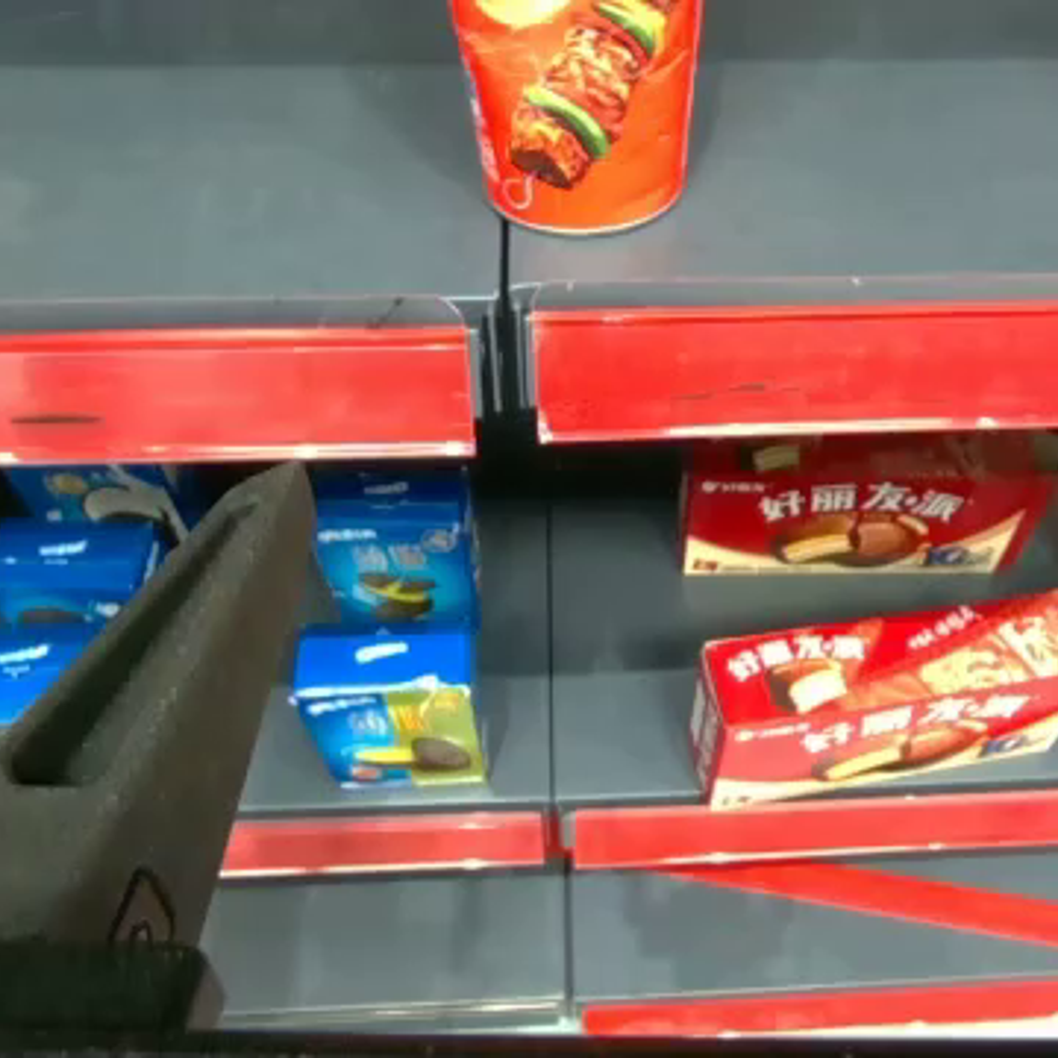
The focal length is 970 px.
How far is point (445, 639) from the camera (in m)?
0.514
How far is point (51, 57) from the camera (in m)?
0.373
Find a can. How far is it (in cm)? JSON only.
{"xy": [580, 63], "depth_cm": 27.3}
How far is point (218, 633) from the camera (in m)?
0.095
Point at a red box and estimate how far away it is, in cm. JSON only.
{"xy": [874, 700], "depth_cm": 52.5}
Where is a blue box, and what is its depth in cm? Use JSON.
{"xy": [66, 571], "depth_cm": 52.6}
